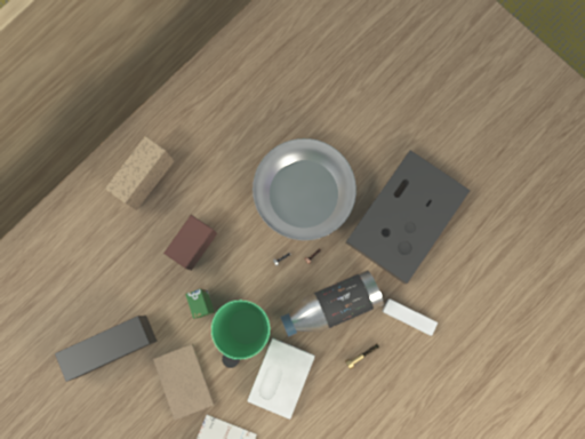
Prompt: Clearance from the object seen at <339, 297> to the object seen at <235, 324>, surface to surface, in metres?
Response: 0.019 m

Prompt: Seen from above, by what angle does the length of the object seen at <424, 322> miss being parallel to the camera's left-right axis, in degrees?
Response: 26 deg

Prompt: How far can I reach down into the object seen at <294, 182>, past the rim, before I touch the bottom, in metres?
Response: 0.040 m

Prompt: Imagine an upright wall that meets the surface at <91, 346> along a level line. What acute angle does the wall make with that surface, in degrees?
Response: 90 deg

